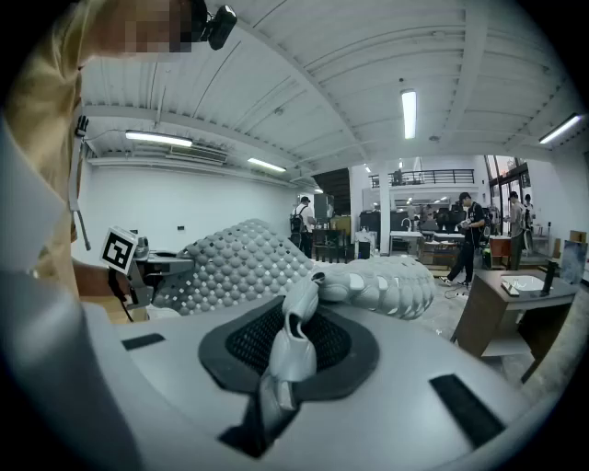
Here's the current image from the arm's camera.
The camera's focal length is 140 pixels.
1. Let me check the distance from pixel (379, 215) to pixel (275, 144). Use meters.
About 3.024 m, straight-line.
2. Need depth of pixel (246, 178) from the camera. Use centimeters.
That's 411.8 cm.
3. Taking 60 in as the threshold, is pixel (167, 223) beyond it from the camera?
Yes.
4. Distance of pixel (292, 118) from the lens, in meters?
2.040 m from the camera.
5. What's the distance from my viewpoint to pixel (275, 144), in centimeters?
About 293.3 cm.
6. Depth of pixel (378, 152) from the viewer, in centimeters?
284.5 cm.
